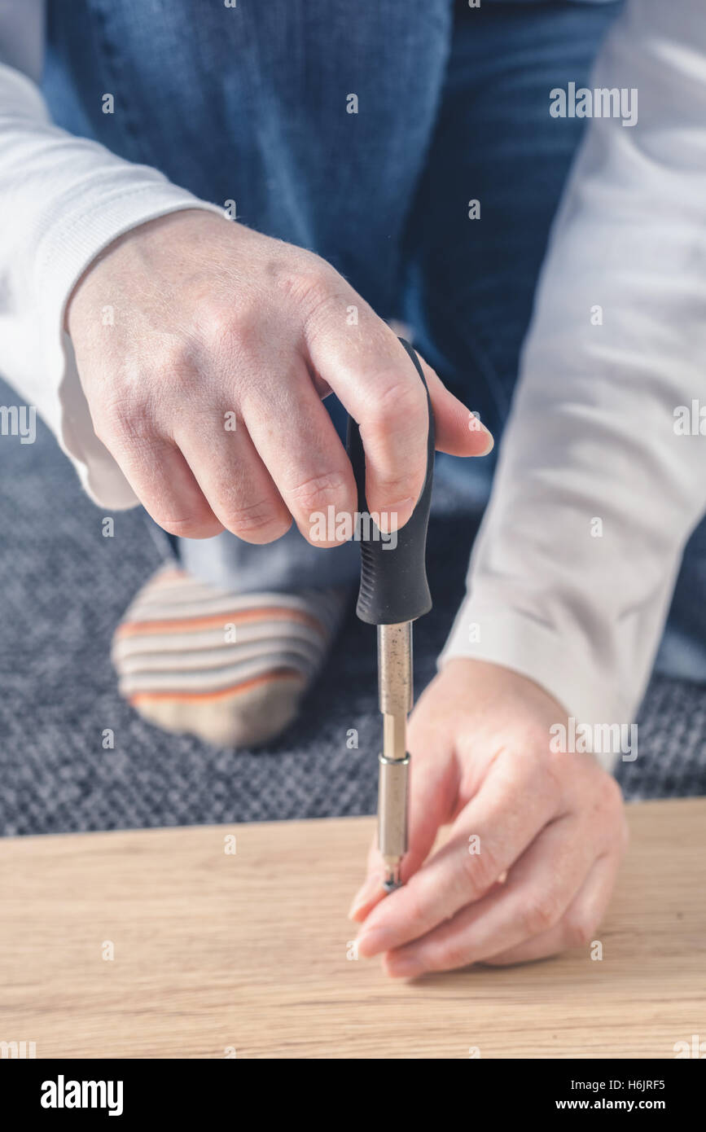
the striped sock seen at 221,655 distance from lens - 804 mm.
the spot at pixel 704,34 camera range - 663 mm.
the spot at pixel 178,743 farther than the black screwdriver handle seen at 378,549 by - 341 mm.
estimated 3D distance, the spot at pixel 271,883 to the spot at pixel 704,34 - 401 mm.
